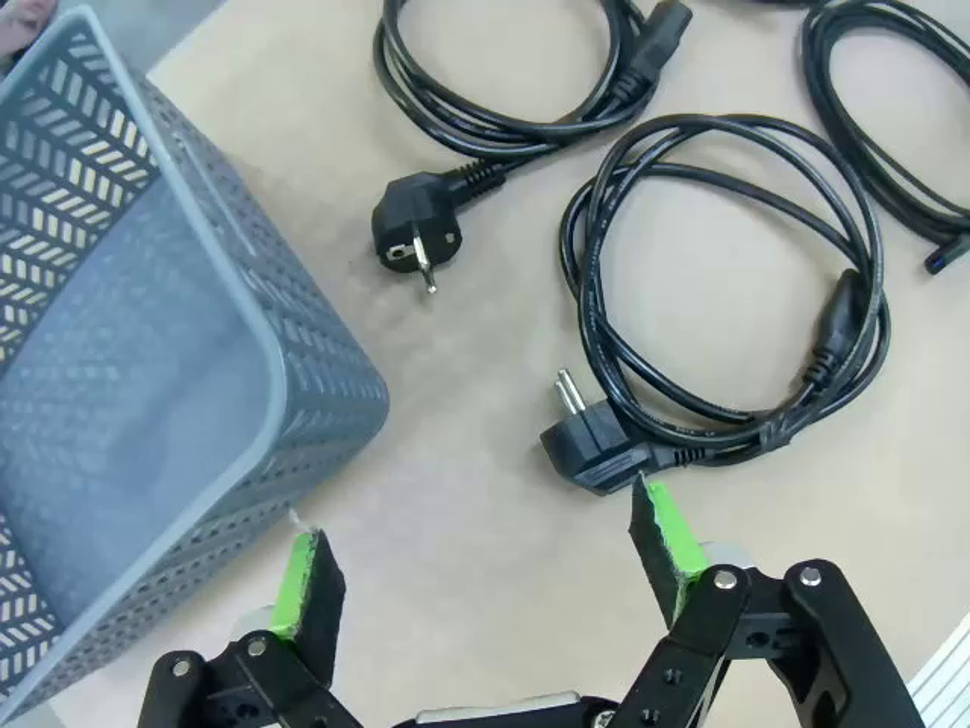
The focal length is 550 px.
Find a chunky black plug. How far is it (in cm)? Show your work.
Location: (594, 451)
Edge pixels: (590, 489), (627, 424)
Span in the image = √((627 − 590)² + (489 − 424)²) = 75 px
Actual span ≈ 3.0 cm
Depth = focal length × actual span ÷ span in the image = 550 × 3.0 ÷ 75 = 22.0 cm
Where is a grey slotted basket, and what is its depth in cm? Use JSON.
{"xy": [187, 385], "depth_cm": 25.6}
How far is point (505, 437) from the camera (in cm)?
24.1
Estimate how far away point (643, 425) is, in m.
0.217
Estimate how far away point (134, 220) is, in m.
0.267
